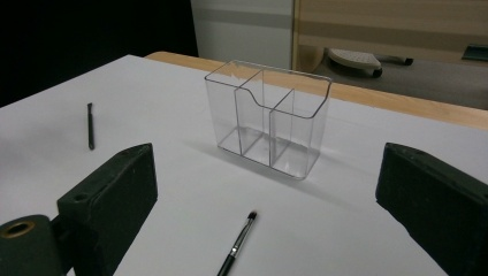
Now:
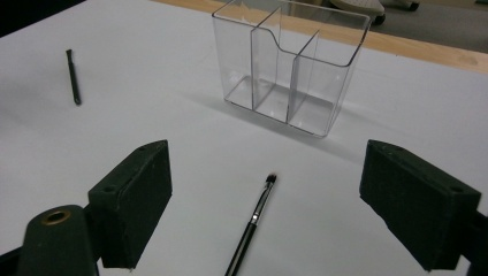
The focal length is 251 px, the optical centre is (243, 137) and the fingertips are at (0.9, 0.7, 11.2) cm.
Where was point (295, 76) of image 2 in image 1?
[273, 126]
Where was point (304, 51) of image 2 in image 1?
[278, 106]
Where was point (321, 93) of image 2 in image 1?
[302, 141]
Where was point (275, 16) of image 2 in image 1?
[258, 77]
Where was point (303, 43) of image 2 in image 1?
[279, 99]
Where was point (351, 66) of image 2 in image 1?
[316, 117]
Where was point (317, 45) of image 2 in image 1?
[293, 100]
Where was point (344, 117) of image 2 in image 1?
[322, 162]
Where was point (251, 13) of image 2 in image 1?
[241, 71]
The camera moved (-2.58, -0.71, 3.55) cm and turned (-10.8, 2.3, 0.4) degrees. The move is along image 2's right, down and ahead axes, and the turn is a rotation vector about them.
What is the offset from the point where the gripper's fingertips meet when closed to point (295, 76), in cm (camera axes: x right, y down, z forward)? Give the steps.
Match in image 1: (273, 126)
Lens distortion: small
With the camera's turn undone = (273, 126) rotated by (10.8, -2.3, -0.4) degrees = (263, 78)
Disparity in x = 263 - 295 = -32 px
Pixels from centre = 263 - 243 = 20 px
Depth = (focal length * move right - pixels from centre * move ahead) / disparity = (251 * (-2.58) - 20 * 3.55) / (-32) = (-647.58 - 71) / (-32) = -718.58 / (-32) = 22.5 cm
Right of the camera = (x - centre x) * depth / focal length = (295 - 243) * 22.5 / 251 = 4.7 cm
Down from the camera = (y - centre y) * depth / focal length = (76 - 137) * 22.5 / 251 = -5.5 cm
From the fingertips = (right, down, depth) - fingertips = (4.7, -5.5, 22.5) - (0.9, 0.7, 11.2) = (3.8, -6.2, 11.3) cm
Is that point where the fingertips would close? no
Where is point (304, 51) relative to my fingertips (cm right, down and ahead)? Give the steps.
Match in image 1: (278, 106)
Lens distortion: small
With the camera's turn undone = (278, 106) rotated by (10.8, -2.3, -0.4) degrees = (269, 56)
Disparity in x = 269 - 304 = -35 px
Pixels from centre = 269 - 243 = 26 px
Depth = (focal length * move right - pixels from centre * move ahead) / disparity = (251 * (-2.58) - 26 * 3.55) / (-35) = (-647.58 - 92.3) / (-35) = -739.88 / (-35) = 21.1 cm
Right of the camera = (x - centre x) * depth / focal length = (304 - 243) * 21.1 / 251 = 5.1 cm
Down from the camera = (y - centre y) * depth / focal length = (51 - 137) * 21.1 / 251 = -7.2 cm
From the fingertips = (right, down, depth) - fingertips = (5.1, -7.2, 21.1) - (0.9, 0.7, 11.2) = (4.2, -7.9, 9.9) cm
Is that point where the fingertips would close? no
